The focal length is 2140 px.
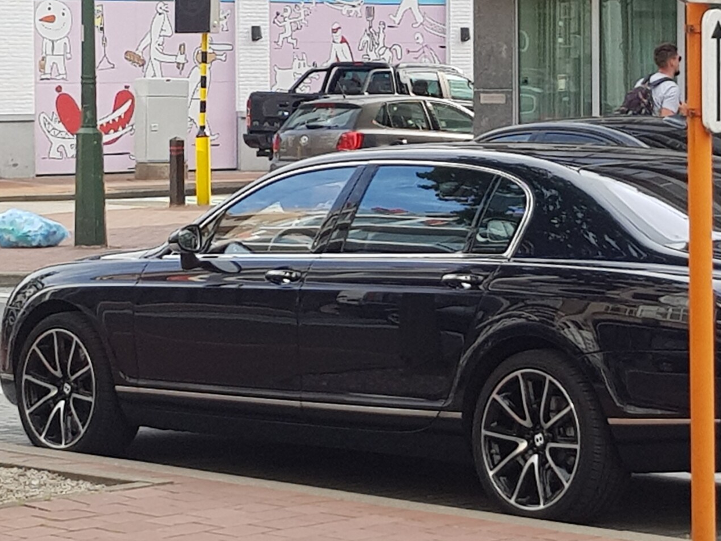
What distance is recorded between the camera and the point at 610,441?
27.6 feet

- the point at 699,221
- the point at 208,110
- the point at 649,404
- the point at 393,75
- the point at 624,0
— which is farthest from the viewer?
the point at 208,110

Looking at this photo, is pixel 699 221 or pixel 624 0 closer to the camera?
pixel 699 221

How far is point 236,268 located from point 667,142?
21.1ft

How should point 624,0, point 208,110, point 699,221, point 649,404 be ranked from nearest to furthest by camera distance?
1. point 699,221
2. point 649,404
3. point 624,0
4. point 208,110

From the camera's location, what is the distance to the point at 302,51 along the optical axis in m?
44.1

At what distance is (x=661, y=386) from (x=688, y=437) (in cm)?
22

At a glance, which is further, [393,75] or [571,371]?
[393,75]

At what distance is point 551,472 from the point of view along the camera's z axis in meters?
8.62

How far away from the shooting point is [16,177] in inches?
1595

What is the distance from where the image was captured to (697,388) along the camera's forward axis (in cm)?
707

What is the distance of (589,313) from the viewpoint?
8.52m

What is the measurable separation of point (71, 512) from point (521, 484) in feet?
5.95

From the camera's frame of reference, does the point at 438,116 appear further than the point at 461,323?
Yes

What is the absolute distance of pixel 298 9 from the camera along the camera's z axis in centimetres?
4403

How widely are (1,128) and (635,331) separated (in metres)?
32.8

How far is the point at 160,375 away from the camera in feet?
33.3

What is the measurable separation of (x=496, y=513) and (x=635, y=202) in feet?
4.65

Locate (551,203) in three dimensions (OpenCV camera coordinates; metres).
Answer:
(0.80, -0.28, 8.99)

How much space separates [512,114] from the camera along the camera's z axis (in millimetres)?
27493

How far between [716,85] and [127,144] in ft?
117

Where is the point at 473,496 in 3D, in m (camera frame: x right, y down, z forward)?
(0.50, 1.00, 9.47)

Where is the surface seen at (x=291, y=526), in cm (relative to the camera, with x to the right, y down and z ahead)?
(-26, 98, 830)
